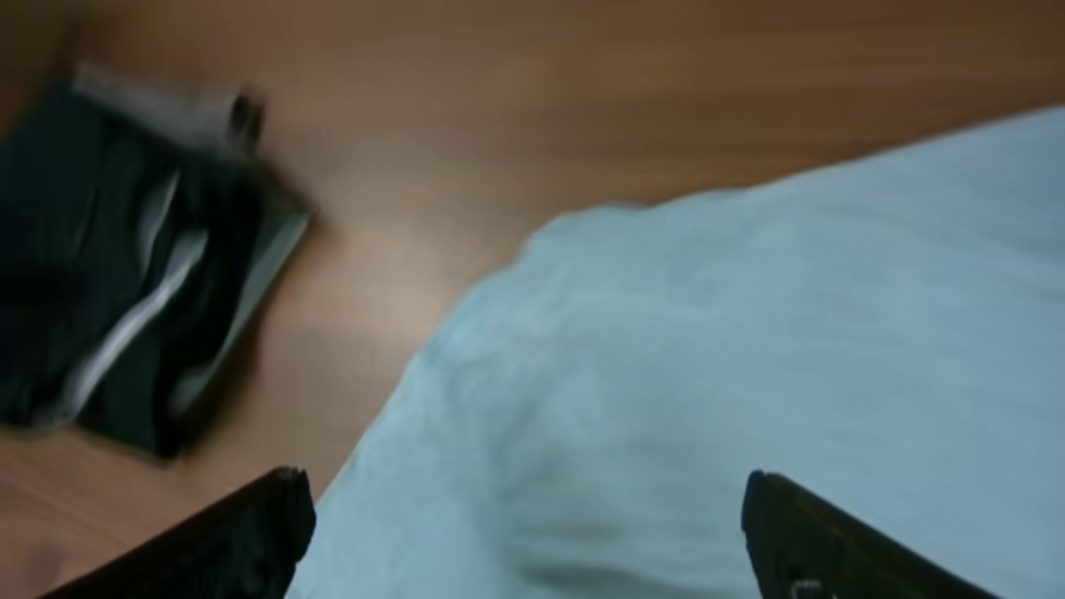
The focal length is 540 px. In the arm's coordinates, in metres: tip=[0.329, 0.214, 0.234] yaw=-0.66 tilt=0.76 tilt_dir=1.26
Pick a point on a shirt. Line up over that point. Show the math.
Shirt: pixel (749, 335)
Spot straight below the gripper: (658, 465)
Error right in the image ≈ 0.058 m
Error up in the image ≈ 0.075 m
Image right, in the arm's axes = (cos(yaw), sin(yaw)) = (cos(-0.66), sin(-0.66)) = (0.790, -0.613)
Image up, in the arm's axes = (-sin(yaw), cos(yaw)) = (0.613, 0.790)
Move = error right × image right + error up × image up = 0.058 × (0.790, -0.613) + 0.075 × (0.613, 0.790) = (0.092, 0.024) m
Goal = tip + move = (0.329, 0.214) + (0.092, 0.024) = (0.421, 0.238) m
Distance to move = √(0.092² + 0.024²) = 0.095 m
Lined up already (within 0.02 m)? 0.095 ≥ 0.02, so no
